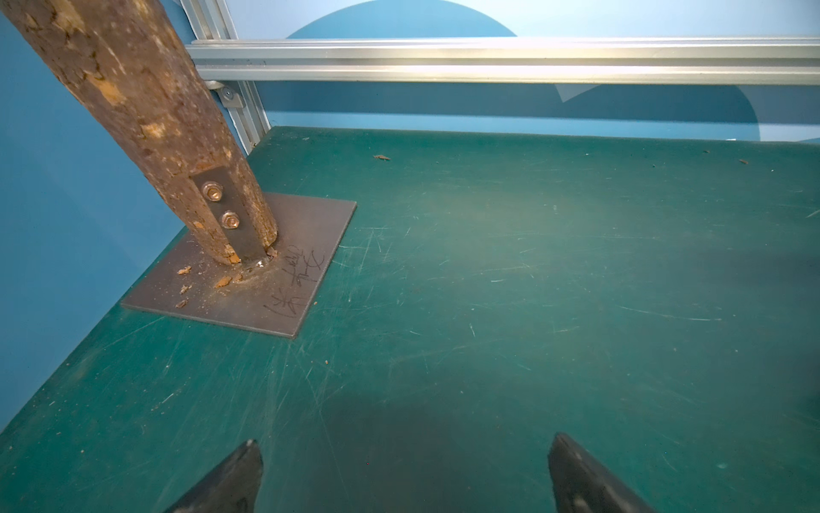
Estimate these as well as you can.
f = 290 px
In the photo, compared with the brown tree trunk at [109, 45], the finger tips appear lower.
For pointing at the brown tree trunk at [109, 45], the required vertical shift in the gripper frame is up.
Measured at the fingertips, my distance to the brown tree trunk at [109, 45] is 7 inches.
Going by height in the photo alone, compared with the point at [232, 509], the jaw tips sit higher.
